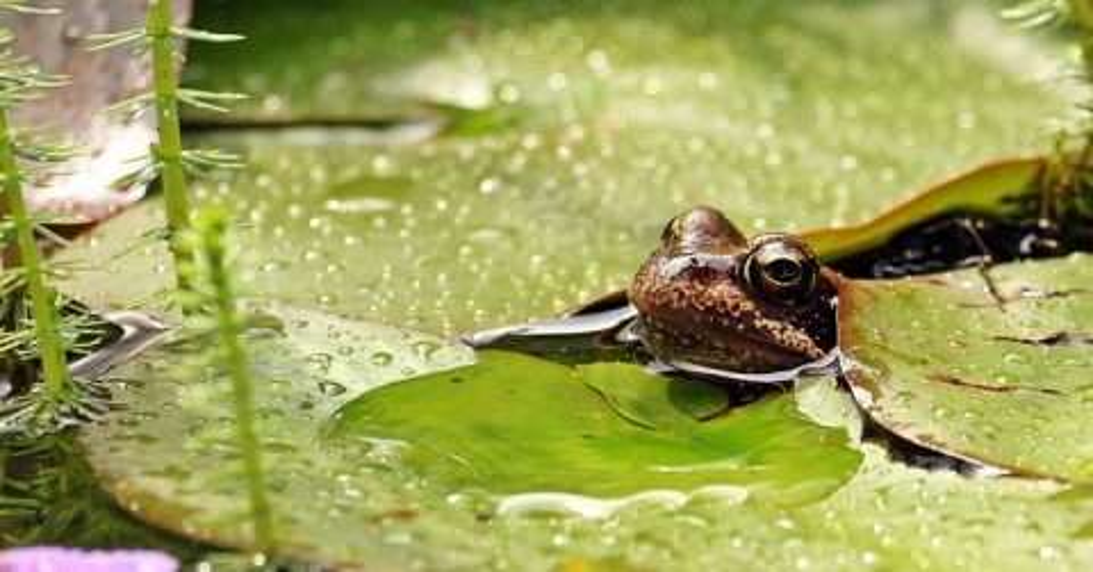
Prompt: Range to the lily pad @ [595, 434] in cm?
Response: 30.8

